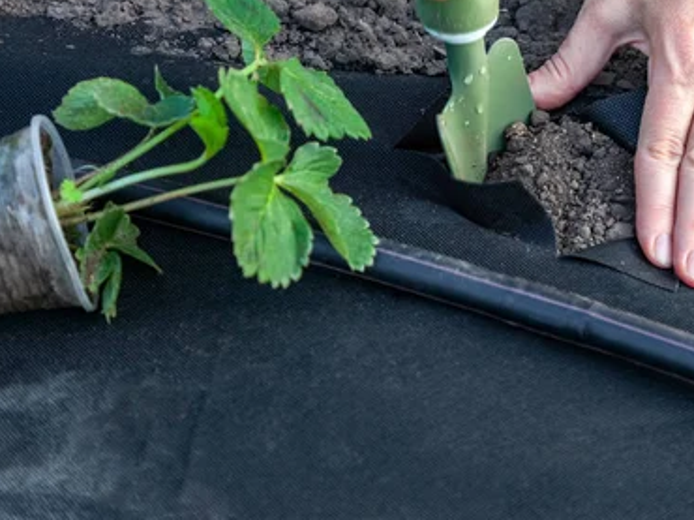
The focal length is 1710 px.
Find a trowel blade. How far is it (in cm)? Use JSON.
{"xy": [490, 121], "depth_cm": 80.6}
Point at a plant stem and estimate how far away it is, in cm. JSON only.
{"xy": [160, 199], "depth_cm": 71.2}
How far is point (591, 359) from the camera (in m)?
0.719
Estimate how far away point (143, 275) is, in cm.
74.2
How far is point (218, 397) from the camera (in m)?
0.705
